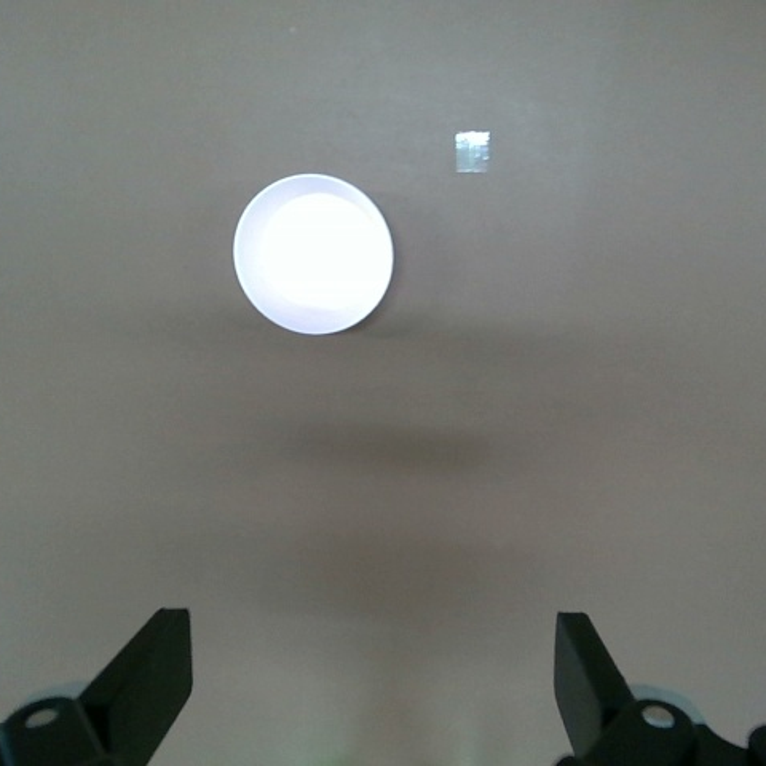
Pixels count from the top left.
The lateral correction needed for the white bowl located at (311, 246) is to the left.
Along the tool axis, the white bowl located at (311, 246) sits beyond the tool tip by 35.8 centimeters.
